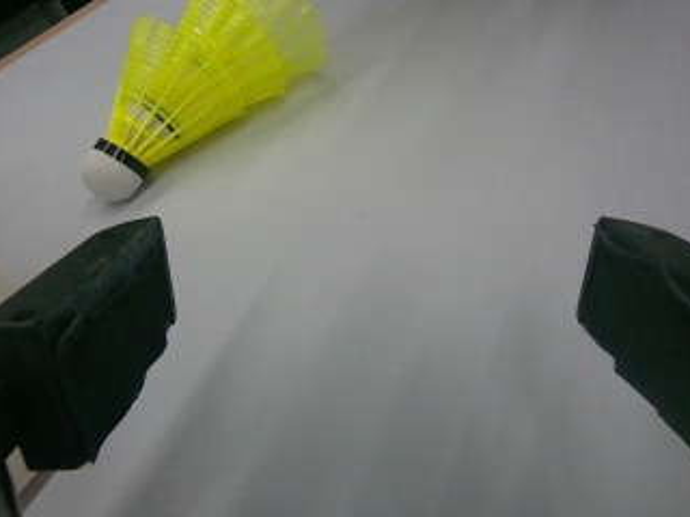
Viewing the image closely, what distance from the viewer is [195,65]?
226 mm

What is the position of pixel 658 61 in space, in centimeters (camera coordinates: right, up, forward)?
(14.9, 9.4, 22.0)

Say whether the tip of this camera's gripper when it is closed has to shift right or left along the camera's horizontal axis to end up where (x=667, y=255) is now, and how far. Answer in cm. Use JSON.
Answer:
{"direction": "right", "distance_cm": 4.7}

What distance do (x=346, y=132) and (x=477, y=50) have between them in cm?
9.4

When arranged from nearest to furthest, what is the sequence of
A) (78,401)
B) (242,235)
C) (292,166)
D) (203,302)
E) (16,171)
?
(78,401), (203,302), (242,235), (292,166), (16,171)

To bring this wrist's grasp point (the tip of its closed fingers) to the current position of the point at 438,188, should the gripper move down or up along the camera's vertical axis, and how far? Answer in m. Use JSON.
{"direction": "up", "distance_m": 0.024}

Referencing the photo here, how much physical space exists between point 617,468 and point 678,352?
0.061 metres

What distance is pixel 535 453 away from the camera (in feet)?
0.396

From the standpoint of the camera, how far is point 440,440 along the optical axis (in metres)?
0.128

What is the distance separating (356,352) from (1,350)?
4.09 inches

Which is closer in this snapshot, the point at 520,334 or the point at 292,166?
the point at 520,334

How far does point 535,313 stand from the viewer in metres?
0.147

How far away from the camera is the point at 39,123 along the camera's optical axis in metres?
0.313

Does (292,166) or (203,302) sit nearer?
(203,302)

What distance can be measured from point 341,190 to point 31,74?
1.073 ft

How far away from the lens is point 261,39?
23.9 cm

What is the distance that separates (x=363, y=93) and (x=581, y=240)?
0.144 metres

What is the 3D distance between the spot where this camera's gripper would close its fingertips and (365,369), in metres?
0.055

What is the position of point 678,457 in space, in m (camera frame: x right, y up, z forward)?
(0.082, -0.049, 0.114)

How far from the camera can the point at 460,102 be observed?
0.230 m

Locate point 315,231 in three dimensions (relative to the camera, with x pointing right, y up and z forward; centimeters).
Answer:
(-1.2, 1.1, 19.1)

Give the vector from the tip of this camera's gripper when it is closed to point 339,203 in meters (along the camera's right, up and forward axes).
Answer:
(-0.007, 0.019, 0.092)

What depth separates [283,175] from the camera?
0.722ft

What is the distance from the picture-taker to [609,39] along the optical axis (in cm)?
24.0

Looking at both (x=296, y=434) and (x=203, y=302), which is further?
(x=203, y=302)

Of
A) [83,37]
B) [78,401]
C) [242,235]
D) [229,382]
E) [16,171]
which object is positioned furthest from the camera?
[83,37]

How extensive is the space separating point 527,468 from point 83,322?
0.355ft
